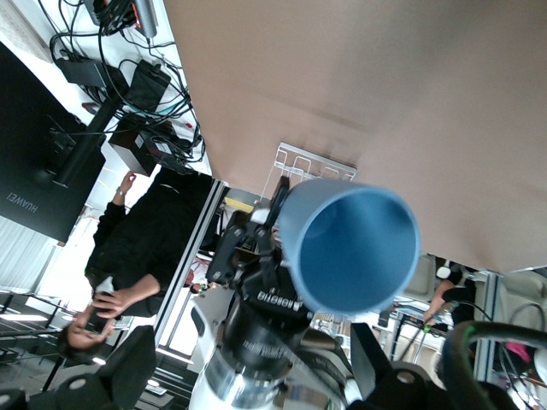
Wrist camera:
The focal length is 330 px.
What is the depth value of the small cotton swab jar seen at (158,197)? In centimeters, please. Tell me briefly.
I don't see the small cotton swab jar anywhere in the frame.
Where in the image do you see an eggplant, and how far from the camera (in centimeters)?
I don't see an eggplant.
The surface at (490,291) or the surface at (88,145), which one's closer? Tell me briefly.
The surface at (88,145), it seems.
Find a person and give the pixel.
(128,256)
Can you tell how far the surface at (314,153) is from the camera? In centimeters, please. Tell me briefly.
It's 90.3 centimetres away.
